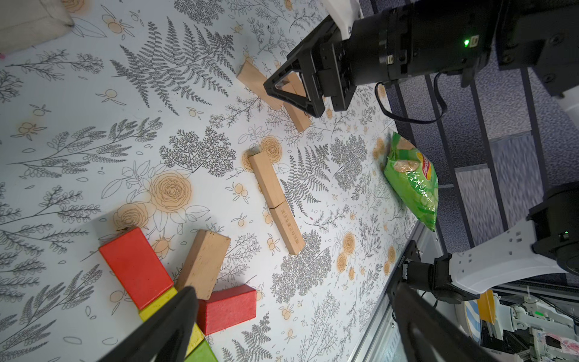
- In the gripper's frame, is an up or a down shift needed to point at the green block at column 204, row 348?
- Down
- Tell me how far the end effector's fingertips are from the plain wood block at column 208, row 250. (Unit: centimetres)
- About 14.5 centimetres
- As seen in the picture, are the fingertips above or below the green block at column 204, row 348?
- Above
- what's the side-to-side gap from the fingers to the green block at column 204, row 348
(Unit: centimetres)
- 8.5 centimetres to the left
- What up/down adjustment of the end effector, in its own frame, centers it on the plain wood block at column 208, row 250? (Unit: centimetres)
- 6.8 centimetres down
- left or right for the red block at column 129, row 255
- Left
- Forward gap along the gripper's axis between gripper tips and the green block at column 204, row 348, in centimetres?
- About 4.3 centimetres
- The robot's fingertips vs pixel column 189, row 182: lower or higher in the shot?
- Lower
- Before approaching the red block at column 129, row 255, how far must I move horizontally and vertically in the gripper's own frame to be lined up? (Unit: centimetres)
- 13.6 centimetres to the left and 4.2 centimetres down
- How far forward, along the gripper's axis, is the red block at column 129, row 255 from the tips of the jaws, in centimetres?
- About 6.2 centimetres
